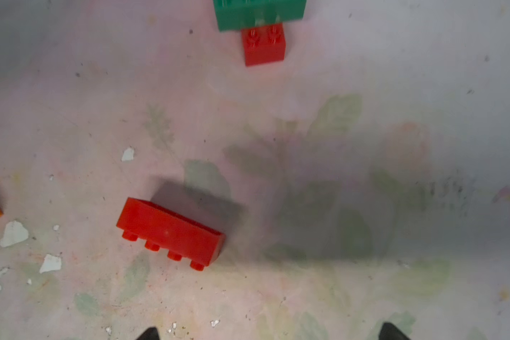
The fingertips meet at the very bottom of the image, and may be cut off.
Distance of the red lego brick at (147, 221) from the gripper fingertips? Round it. Say it as you would aloud.
ten centimetres
How far past the fingertips, in the pointing direction, is the green studded plastic brick at (254, 0)? Round it. Say it as you would aloud.
fourteen centimetres
To aim the TCP right at the green studded plastic brick at (254, 0), is that up or down in the image?
up
